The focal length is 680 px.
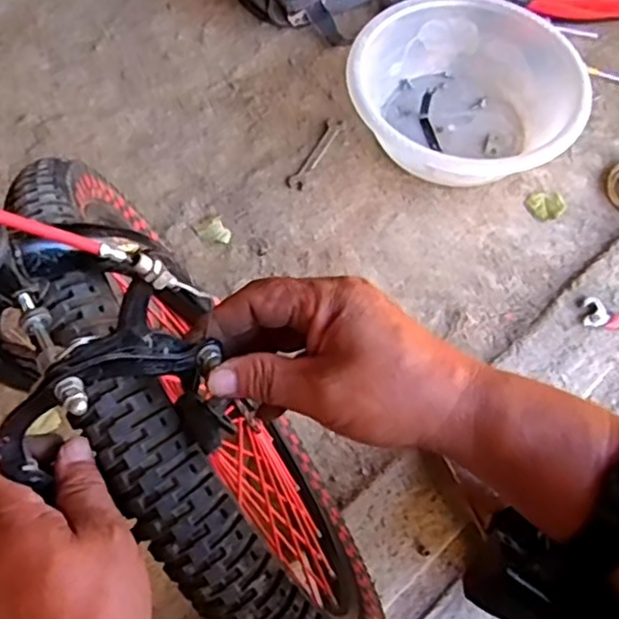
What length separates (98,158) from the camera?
3.323 ft

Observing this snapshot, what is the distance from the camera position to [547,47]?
106.7 cm

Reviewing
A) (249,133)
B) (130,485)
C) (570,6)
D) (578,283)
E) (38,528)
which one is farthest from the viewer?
(570,6)

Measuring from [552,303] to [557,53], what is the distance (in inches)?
15.45

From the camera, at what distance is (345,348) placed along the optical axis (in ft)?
1.019

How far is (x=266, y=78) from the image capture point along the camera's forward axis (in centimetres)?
112.3

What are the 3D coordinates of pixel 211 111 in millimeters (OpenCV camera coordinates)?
(-155, -310, 1081)

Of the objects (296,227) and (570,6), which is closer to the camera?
(296,227)

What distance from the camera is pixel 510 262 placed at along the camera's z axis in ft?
3.227

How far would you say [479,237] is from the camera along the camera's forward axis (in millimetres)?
1021

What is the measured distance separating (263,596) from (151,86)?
0.917 m

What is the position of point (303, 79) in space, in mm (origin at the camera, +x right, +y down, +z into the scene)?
(-12, -372, 1127)

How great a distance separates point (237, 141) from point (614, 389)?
643 mm

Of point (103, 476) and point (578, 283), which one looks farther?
point (578, 283)

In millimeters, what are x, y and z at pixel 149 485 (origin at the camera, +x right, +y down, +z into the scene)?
(-84, 92, 343)

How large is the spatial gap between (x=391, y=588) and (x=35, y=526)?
55.8 centimetres

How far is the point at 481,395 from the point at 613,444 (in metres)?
0.057

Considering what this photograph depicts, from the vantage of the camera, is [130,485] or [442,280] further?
[442,280]

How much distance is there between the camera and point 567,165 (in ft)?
3.523

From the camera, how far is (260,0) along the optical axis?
1.115m

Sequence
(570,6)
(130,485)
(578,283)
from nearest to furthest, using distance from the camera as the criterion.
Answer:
(130,485) < (578,283) < (570,6)

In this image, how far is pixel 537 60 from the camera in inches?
43.16

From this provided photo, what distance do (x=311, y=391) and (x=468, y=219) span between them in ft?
2.555
